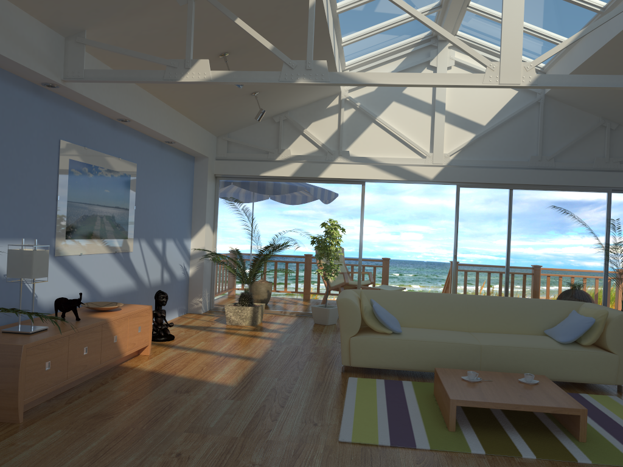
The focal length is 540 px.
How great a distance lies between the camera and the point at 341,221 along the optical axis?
25.5 feet

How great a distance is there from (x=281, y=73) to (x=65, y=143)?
1932 millimetres

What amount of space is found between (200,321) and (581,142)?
5.68m

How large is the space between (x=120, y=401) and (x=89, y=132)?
243cm

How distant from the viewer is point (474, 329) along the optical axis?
5077mm

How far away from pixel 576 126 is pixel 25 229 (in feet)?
22.5

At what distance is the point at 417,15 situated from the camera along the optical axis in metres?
3.71

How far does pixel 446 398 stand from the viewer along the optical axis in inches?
134

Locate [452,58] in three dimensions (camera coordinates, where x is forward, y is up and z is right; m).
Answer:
(7.55, 2.46, 1.97)

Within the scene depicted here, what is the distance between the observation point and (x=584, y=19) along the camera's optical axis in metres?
5.83

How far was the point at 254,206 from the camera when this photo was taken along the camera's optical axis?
7930 millimetres

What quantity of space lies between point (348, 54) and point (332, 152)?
4.42ft

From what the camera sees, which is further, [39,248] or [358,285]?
[358,285]

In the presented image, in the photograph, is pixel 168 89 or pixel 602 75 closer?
pixel 602 75

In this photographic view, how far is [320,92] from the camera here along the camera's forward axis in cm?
744

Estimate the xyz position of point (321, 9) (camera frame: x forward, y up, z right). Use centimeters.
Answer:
(493, 205, 9)

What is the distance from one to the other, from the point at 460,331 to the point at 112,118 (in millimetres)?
3841

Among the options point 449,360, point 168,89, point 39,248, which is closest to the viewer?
point 39,248

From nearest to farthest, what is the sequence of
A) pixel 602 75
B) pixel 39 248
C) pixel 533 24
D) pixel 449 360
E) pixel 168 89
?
pixel 602 75 < pixel 39 248 < pixel 449 360 < pixel 168 89 < pixel 533 24

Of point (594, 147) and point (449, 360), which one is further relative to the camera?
point (594, 147)

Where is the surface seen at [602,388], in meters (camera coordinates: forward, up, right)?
(4.51, -1.29, 2.43)

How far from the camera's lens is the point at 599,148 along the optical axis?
738 centimetres

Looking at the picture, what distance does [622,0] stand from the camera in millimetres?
5148
